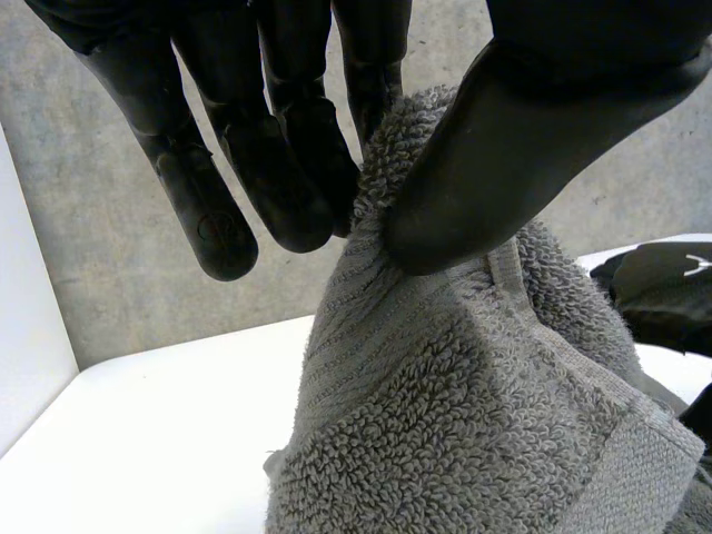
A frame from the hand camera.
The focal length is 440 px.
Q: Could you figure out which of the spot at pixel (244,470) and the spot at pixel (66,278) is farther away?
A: The spot at pixel (66,278)
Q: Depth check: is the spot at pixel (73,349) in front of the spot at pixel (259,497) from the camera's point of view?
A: No
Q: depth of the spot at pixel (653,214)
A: 90.6 cm
